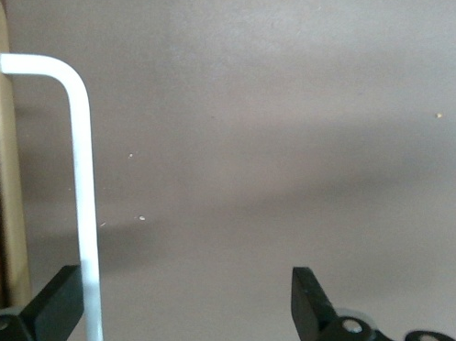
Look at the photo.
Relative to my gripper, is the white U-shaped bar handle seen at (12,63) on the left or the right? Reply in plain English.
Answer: Horizontally, the white U-shaped bar handle seen at (12,63) is offset from the gripper to the left.
